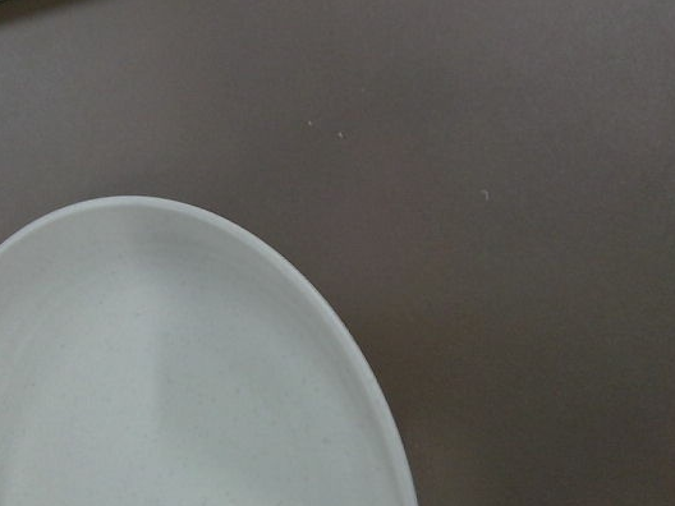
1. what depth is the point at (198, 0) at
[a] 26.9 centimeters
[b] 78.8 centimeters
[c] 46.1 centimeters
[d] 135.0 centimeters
[a] 26.9 centimeters
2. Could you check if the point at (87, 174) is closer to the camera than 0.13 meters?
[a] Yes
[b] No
[b] No
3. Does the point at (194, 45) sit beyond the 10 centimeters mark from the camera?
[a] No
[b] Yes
[b] Yes
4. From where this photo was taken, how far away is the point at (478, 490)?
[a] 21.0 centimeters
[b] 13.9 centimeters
[a] 21.0 centimeters
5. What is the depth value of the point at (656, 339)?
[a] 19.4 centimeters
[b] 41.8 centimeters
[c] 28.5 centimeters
[a] 19.4 centimeters
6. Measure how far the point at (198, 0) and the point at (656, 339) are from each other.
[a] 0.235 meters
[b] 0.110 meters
[a] 0.235 meters
